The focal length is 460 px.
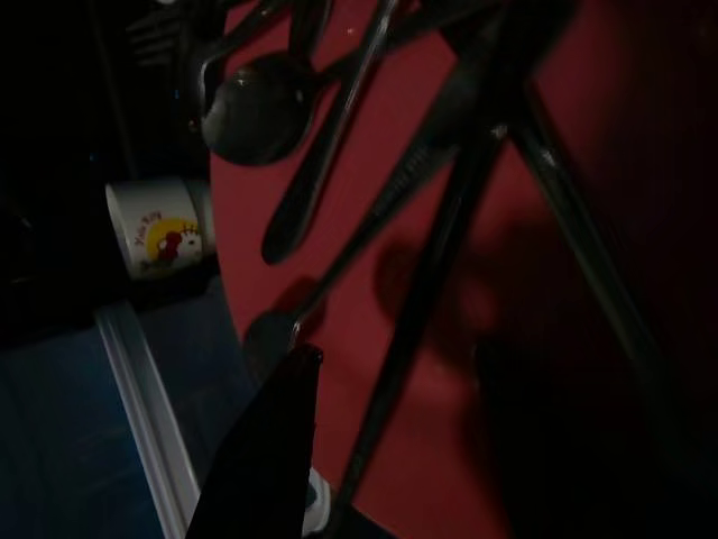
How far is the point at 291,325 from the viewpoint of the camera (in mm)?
124

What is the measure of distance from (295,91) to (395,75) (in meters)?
0.032

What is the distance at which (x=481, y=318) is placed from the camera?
0.104 meters

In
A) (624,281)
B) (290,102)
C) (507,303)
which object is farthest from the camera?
(290,102)

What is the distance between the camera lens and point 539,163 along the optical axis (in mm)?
80

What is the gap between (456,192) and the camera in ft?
0.300

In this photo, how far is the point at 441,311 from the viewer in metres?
0.108

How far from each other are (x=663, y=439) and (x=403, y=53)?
0.092m

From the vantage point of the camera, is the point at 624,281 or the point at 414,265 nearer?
the point at 624,281

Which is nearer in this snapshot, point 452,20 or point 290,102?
point 452,20

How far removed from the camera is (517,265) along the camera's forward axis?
0.098 meters

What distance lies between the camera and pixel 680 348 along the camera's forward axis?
0.256 ft

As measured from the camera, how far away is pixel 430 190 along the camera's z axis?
92 millimetres

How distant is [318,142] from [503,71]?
0.183 feet

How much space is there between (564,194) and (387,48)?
4.9cm

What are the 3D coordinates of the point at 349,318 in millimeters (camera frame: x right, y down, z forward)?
(-3, 14, 128)

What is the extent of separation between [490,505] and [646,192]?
0.264 ft

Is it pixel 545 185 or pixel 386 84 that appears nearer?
pixel 545 185

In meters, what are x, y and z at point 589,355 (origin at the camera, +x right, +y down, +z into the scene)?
(0.045, 0.017, 0.089)

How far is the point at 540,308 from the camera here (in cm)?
9.7

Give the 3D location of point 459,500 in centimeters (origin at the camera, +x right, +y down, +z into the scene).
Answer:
(2.5, 5.9, 11.6)

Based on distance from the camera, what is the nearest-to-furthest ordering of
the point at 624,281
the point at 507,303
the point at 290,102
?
the point at 624,281 → the point at 507,303 → the point at 290,102

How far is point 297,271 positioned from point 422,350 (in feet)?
0.155
